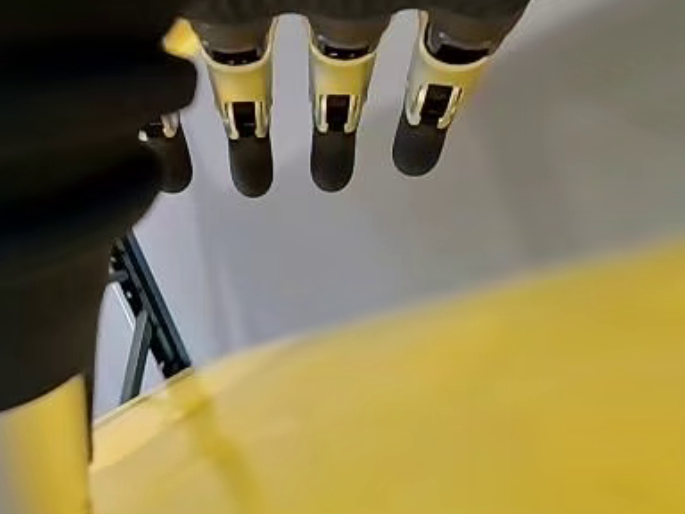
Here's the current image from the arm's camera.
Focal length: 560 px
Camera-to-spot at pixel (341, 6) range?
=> 0.089 metres
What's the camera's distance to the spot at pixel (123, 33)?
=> 0.068 metres
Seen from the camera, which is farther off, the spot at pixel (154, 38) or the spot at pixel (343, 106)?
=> The spot at pixel (343, 106)
